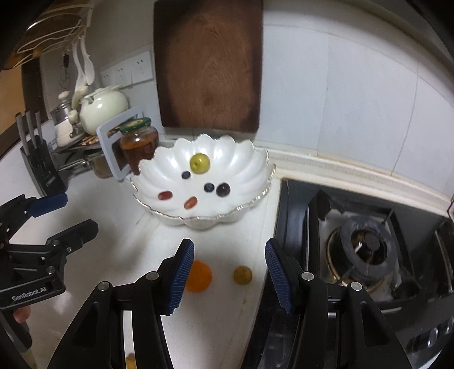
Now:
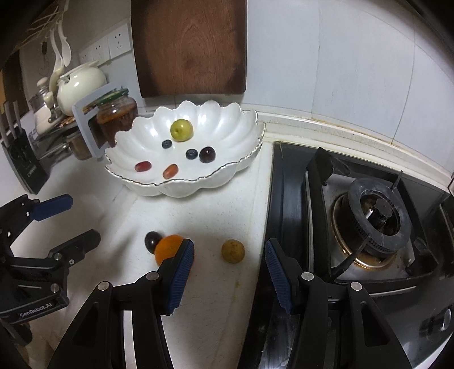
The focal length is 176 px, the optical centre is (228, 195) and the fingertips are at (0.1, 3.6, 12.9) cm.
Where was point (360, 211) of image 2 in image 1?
[349, 246]
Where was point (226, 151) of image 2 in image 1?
[239, 187]
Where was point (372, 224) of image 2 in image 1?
[359, 256]
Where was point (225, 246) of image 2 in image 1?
[236, 271]
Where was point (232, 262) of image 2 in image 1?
[241, 283]
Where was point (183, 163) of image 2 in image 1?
[201, 195]
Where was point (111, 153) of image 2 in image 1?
[137, 181]
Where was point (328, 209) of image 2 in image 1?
[324, 242]
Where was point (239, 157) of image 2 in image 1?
[251, 196]
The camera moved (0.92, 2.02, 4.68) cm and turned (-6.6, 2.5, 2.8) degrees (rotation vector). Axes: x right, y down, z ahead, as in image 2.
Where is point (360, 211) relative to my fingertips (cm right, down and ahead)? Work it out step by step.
In image 1: (349, 246)
Lens distortion: too large to triangulate
Depth by eye ~ 16.5 cm
Right of the camera ~ 15.6 cm
Down from the camera ~ 2.0 cm
Offset = (right, down, depth) - fingertips = (15.6, 2.0, 16.5) - (0.1, 3.6, 12.9) = (15.5, -1.6, 3.6) cm
If I closed now, would that point be between the fingertips? no
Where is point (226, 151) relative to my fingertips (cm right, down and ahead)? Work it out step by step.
In image 1: (239, 187)
Lens distortion: small
Without the rotation = (239, 187) rotated by (6.6, -2.5, -2.8) degrees = (230, 166)
Shift in y = 166 - 151 = 15 px
Pixels from centre = 166 - 195 = -29 px
Depth = (focal length * move down - pixels from centre * move ahead) / shift = (176 * 2.02 - (-29) * 4.68) / 15 = (355.52 - (-135.72)) / 15 = 491.24 / 15 = 32.7 cm
Right of the camera ~ -0.5 cm
Down from the camera ~ -8.3 cm
Offset = (right, down, depth) - fingertips = (-0.5, -8.3, 32.7) - (0.1, 3.6, 12.9) = (-0.6, -11.9, 19.8) cm
If I closed now, would that point be between the fingertips? no
